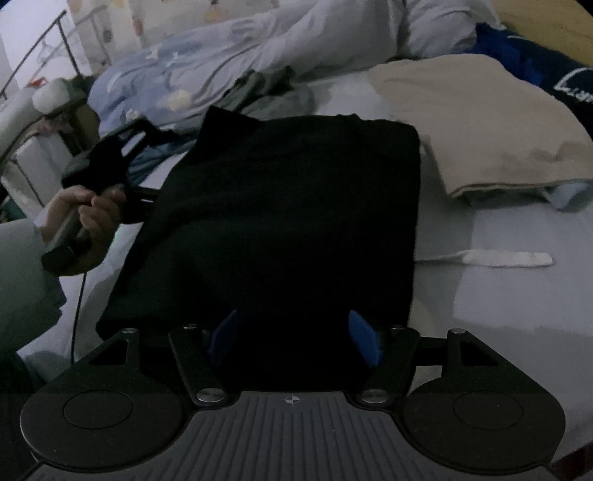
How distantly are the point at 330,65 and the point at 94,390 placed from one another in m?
0.819

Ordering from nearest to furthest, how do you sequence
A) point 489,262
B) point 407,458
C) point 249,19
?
point 407,458
point 489,262
point 249,19

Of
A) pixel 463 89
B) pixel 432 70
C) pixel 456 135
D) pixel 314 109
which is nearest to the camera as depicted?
pixel 456 135

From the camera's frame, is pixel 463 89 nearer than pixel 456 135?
No

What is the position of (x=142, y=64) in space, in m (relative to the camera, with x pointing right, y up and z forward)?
(-0.567, 0.690, 0.775)

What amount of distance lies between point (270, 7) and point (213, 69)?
63.1 cm

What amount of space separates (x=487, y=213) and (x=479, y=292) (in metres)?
0.094

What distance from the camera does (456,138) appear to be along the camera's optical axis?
0.236 meters

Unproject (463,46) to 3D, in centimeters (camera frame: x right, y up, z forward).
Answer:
(48.9, 57.2, 52.2)

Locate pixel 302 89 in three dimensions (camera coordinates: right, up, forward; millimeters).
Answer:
(25, 353, 556)

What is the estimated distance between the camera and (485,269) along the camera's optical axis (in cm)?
18.4

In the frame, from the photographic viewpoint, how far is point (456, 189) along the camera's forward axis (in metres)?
0.207

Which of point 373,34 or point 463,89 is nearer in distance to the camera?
point 463,89

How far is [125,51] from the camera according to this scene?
104.7 cm

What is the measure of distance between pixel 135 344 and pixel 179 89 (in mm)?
852

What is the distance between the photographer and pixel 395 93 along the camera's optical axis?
0.340 m

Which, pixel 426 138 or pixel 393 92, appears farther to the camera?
pixel 393 92

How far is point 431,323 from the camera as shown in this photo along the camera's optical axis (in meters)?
0.171

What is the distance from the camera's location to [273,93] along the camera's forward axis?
56.9cm

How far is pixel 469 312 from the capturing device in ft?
0.543

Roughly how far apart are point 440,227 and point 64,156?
5.367ft

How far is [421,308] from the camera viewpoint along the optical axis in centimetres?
18.2

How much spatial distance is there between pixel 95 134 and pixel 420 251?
1.722 m
